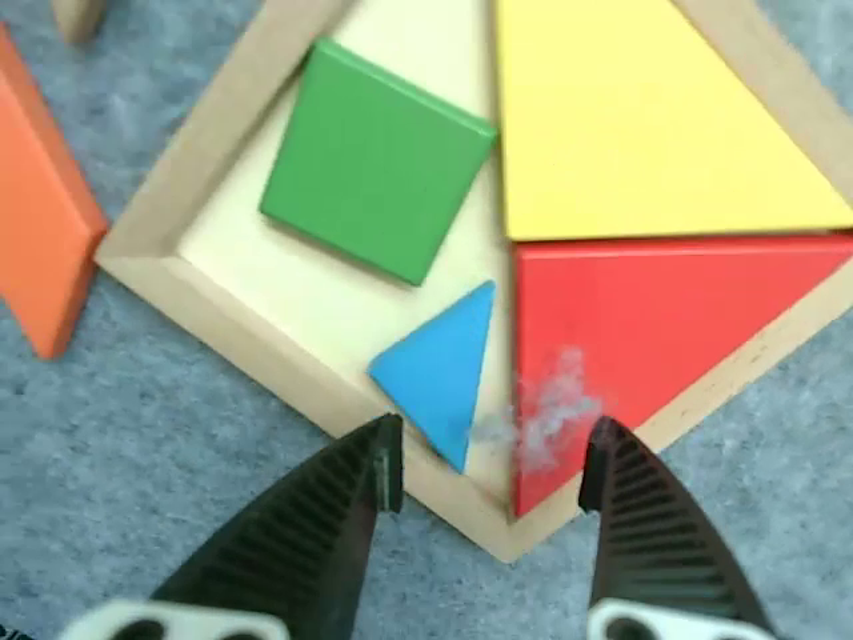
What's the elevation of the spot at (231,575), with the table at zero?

About 6.5 cm.

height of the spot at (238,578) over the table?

About 6.5 cm.

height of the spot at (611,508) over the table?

About 4.9 cm.

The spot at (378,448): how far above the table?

About 3.3 cm.

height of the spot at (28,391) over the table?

About 0.0 cm.

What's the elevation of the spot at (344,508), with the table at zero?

About 4.8 cm.

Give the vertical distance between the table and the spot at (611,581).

About 6.4 cm.

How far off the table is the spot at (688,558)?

About 6.1 cm.

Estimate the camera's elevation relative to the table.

About 12.6 cm.

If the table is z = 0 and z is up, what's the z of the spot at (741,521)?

About 0.0 cm.

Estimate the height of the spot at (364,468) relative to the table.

About 3.8 cm.

